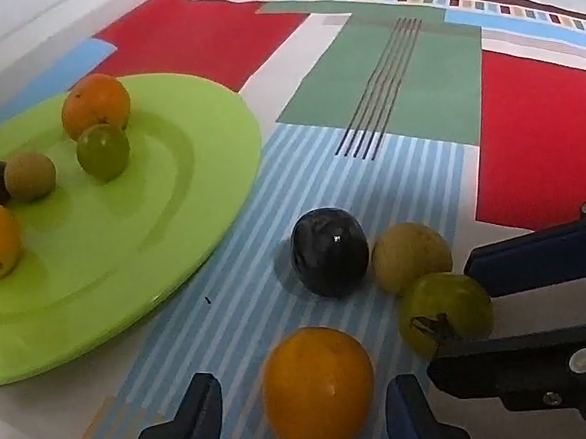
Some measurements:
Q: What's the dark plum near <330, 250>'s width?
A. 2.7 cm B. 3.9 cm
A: A.
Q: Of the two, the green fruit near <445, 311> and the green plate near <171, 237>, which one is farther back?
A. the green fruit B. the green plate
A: B.
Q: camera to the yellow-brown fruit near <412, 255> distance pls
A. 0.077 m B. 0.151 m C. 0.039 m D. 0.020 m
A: B.
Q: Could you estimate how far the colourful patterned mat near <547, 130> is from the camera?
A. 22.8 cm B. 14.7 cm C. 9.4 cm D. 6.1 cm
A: A.
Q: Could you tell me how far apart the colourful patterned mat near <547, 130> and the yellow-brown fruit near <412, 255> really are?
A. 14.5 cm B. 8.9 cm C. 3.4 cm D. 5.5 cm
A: A.
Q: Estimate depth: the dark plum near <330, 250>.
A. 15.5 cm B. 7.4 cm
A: A.
